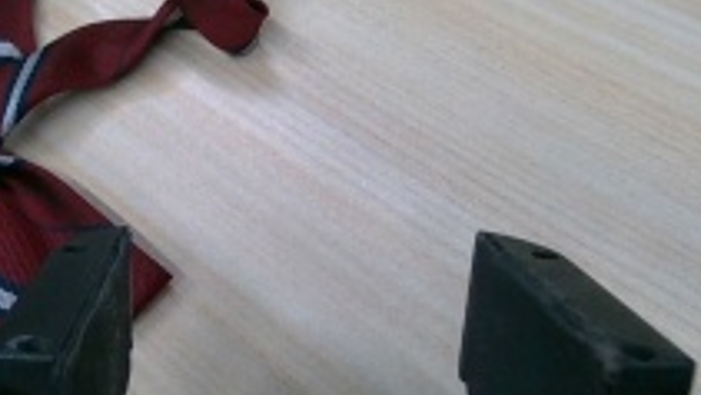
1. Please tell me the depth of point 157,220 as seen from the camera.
14.1cm
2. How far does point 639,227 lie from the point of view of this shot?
14.3cm
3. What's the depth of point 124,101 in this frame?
15.3cm
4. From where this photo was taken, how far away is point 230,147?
14.8cm
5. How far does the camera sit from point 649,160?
14.9cm
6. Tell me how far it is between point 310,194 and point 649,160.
6.5cm
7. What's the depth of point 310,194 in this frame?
14.4cm
